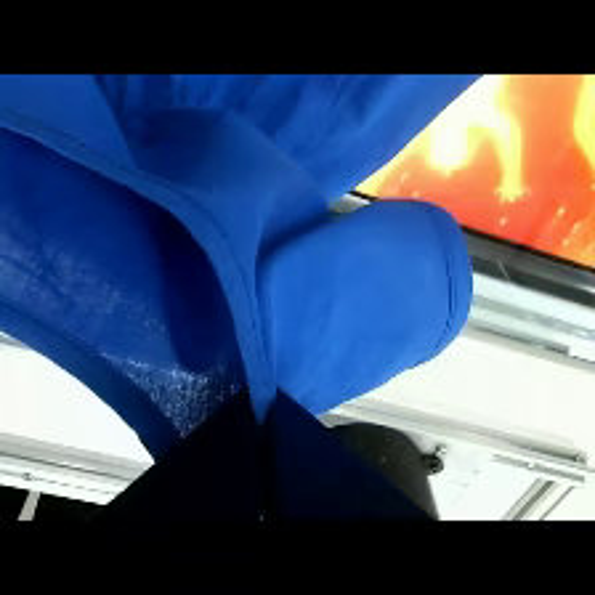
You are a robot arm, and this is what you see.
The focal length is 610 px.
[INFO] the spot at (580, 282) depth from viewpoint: 39.8 centimeters
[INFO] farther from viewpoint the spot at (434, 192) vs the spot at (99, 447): the spot at (99, 447)
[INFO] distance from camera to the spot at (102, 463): 50.2 centimeters
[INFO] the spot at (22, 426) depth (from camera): 47.6 centimeters
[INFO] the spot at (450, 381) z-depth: 43.9 centimeters
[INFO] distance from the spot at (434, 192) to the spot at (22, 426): 34.8 centimeters
